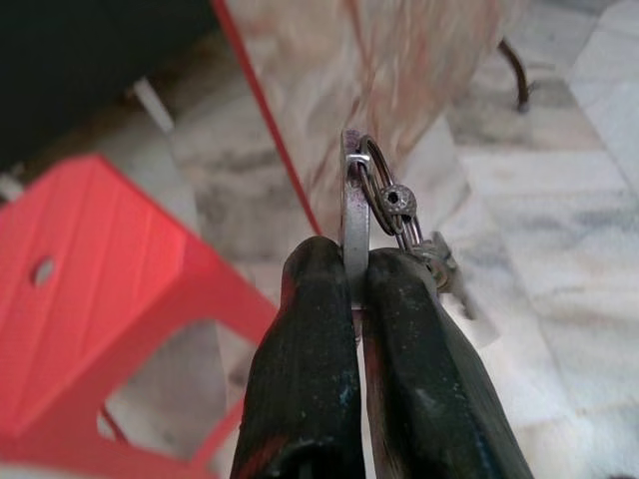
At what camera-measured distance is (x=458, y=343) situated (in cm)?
6.2

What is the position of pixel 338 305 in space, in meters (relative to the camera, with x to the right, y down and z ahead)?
(0.003, 0.011, 0.069)

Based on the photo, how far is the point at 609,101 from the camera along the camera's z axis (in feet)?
3.130

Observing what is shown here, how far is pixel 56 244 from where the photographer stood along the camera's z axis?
0.448m

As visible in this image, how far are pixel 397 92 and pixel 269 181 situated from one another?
49.5 cm

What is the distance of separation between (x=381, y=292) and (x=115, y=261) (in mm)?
415

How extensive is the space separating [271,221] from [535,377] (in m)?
0.614

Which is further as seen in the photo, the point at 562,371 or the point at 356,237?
the point at 562,371

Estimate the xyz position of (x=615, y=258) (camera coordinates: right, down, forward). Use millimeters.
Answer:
(563, 35, 770)

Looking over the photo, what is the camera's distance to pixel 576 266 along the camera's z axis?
0.775 metres

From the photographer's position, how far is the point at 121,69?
893 mm

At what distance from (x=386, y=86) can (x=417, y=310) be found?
1.731ft

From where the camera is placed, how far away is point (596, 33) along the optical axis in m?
1.077

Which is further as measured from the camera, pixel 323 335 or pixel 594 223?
pixel 594 223

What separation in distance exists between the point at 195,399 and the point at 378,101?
0.658m

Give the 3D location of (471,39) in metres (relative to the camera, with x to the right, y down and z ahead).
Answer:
(0.252, -0.341, 0.677)

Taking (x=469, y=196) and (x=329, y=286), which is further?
(x=469, y=196)

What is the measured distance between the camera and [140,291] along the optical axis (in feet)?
1.308

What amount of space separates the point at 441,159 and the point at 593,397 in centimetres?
56.3

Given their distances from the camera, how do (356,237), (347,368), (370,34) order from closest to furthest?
1. (347,368)
2. (356,237)
3. (370,34)

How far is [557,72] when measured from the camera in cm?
103.0

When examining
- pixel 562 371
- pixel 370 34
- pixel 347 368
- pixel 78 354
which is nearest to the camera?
pixel 347 368

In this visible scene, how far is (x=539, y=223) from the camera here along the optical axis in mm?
834
